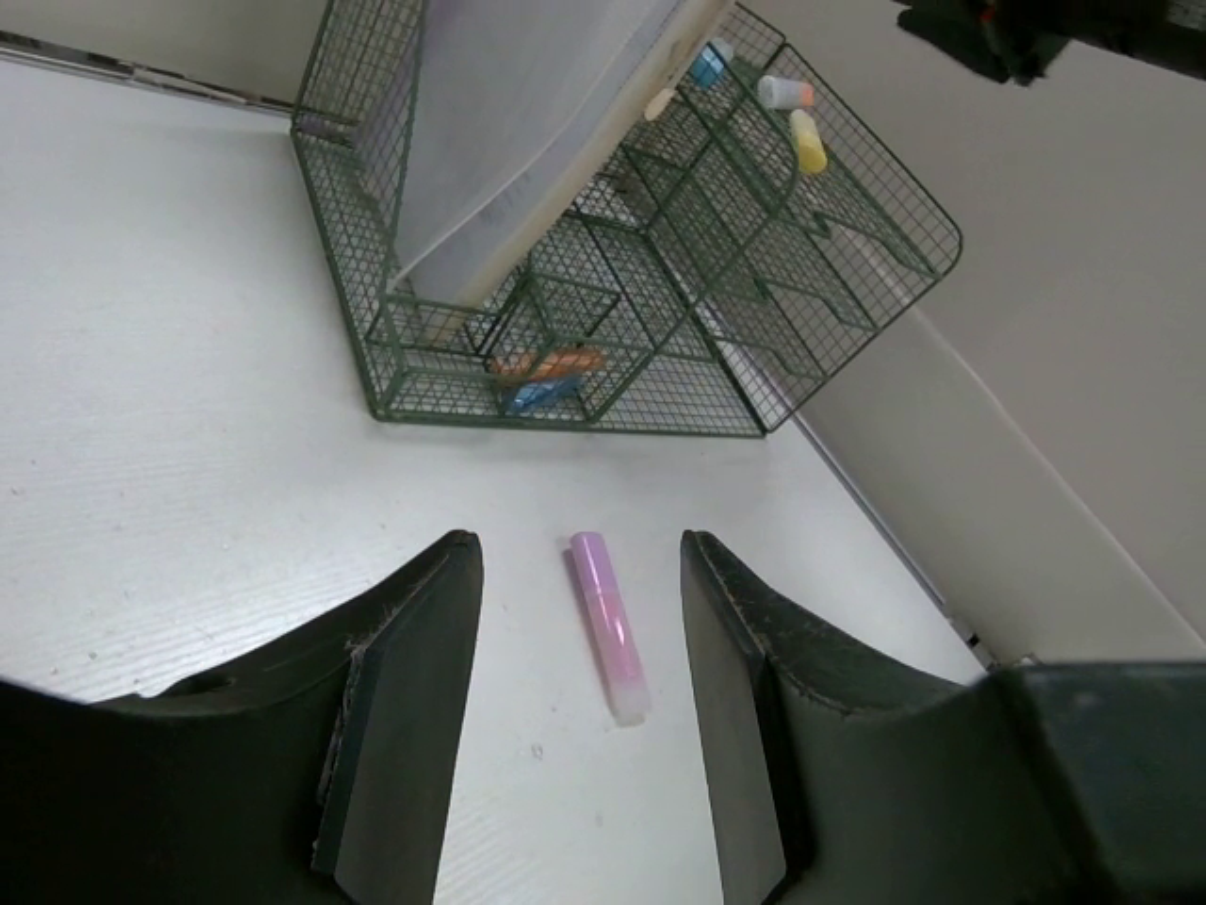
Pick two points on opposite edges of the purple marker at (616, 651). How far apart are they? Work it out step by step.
Physical size ≈ 11.9 cm
Opposite edges: (584, 532), (636, 723)
Size in the image = √((636 − 584)² + (723 − 532)²) = 198 px
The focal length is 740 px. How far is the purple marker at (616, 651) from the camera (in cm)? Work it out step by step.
Distance from the camera = focal length × physical size ÷ size in the image = 740 × 11.9 ÷ 198 = 44.5 cm
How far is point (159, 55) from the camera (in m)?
0.554
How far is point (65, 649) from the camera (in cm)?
29.2
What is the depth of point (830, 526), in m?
0.684
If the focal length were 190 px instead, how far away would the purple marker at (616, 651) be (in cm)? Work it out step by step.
Distance from the camera = focal length × physical size ÷ size in the image = 190 × 11.9 ÷ 198 = 11.4 cm
